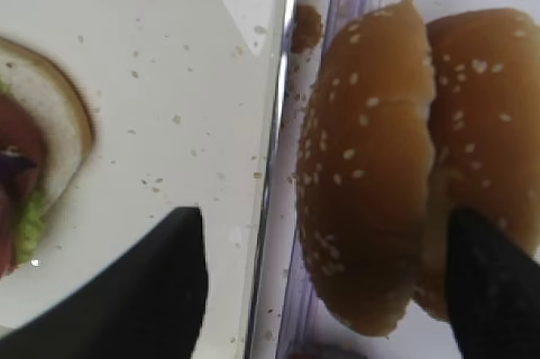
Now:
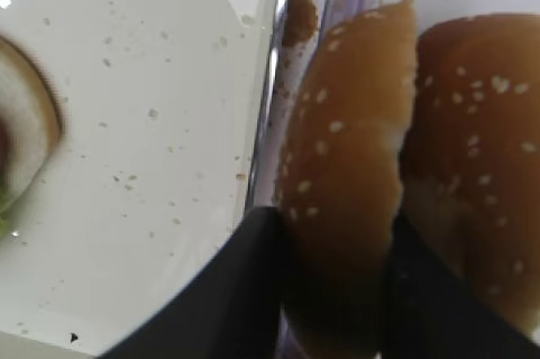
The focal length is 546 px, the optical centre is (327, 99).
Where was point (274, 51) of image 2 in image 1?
[284, 57]
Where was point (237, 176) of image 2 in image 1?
[254, 175]
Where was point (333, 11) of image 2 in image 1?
[336, 19]
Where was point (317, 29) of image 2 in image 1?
[322, 36]
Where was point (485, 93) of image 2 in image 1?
[467, 74]
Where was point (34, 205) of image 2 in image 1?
[68, 210]
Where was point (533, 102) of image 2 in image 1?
[508, 79]
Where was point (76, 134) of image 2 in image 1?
[107, 141]
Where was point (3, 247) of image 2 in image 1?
[40, 251]
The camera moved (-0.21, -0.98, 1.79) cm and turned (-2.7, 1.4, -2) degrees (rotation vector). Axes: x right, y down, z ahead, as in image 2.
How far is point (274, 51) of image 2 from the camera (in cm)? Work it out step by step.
In image 1: (284, 57)
Lens distortion: small
With the camera's turn undone = (284, 57) rotated by (2.7, -1.4, 2) degrees = (272, 29)
Shift in y = 29 - 51 = -22 px
Pixels from centre = 29 - 99 = -70 px
Depth = (focal length * move down - pixels from centre * move ahead) / shift = (546 * (-0.98) - (-70) * 1.79) / (-22) = (-535.08 - (-125.3)) / (-22) = -409.78 / (-22) = 18.6 cm
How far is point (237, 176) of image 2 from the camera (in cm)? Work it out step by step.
In image 1: (254, 175)
Lens distortion: small
With the camera's turn undone = (254, 175) rotated by (2.7, -1.4, 2) degrees = (239, 146)
Shift in y = 146 - 176 = -30 px
Pixels from centre = 146 - 99 = 47 px
Depth = (focal length * move down - pixels from centre * move ahead) / shift = (546 * (-0.98) - 47 * 1.79) / (-30) = (-535.08 - 84.13) / (-30) = -619.21 / (-30) = 20.6 cm
